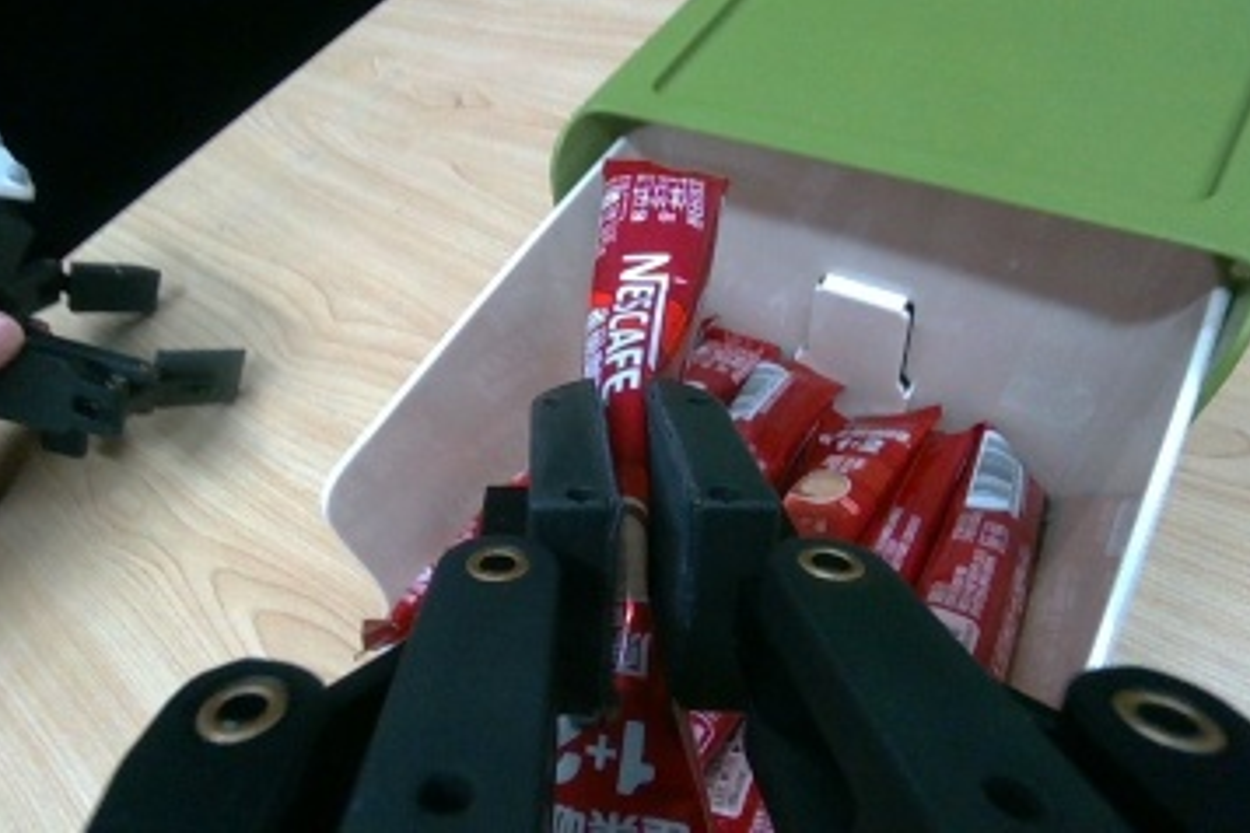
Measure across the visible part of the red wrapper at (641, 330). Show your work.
Physical size ≈ 1.7 cm
Endpoints: (588, 321), (688, 338)
Size in the image = √((688 − 588)² + (338 − 321)²) = 101 px
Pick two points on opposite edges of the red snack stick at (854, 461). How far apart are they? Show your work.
Physical size ≈ 2.6 cm
Endpoints: (812, 435), (895, 487)
Size in the image = √((895 − 812)² + (487 − 435)²) = 98 px
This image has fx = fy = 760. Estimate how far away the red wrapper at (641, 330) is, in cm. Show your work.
Depth = focal length × physical size / size in the image = 760 × 1.7 / 101 = 12.8 cm
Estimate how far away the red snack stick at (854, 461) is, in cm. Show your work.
Depth = focal length × physical size / size in the image = 760 × 2.6 / 98 = 20.2 cm
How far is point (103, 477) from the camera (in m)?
0.334
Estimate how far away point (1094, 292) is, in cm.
16.2
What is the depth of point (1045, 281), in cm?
16.7
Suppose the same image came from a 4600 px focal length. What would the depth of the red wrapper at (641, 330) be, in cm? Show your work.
Depth = focal length × physical size / size in the image = 4600 × 1.7 / 101 = 77.4 cm
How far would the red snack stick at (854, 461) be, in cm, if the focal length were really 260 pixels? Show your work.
Depth = focal length × physical size / size in the image = 260 × 2.6 / 98 = 6.9 cm
